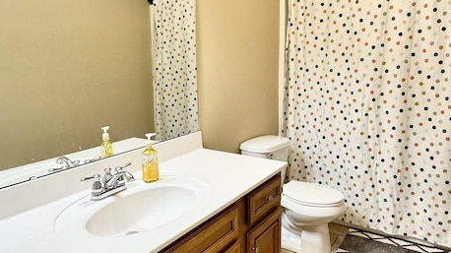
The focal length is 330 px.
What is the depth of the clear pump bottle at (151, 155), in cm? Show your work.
Edges: (148, 133), (151, 183)
Actual span ~ 21.3 cm
Span in the image = sqrt((151 - 148)**2 + (183 - 133)**2) = 50 px
Distance = focal length * actual span / span in the image = 330 * 21.3 / 50 = 140.6 cm
